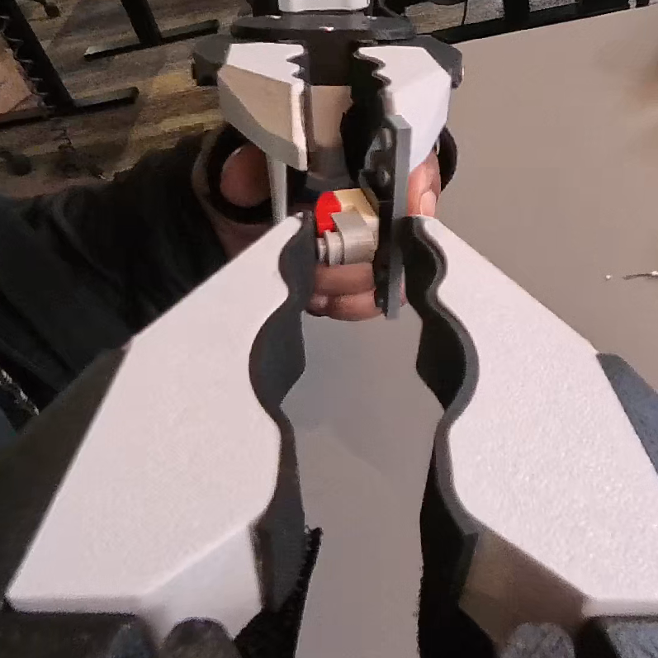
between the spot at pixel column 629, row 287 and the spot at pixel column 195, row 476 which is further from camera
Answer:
spot at pixel column 629, row 287
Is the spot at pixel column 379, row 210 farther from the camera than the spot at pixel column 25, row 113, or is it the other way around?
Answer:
spot at pixel column 25, row 113
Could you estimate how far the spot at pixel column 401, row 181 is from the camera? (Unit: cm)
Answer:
14.7
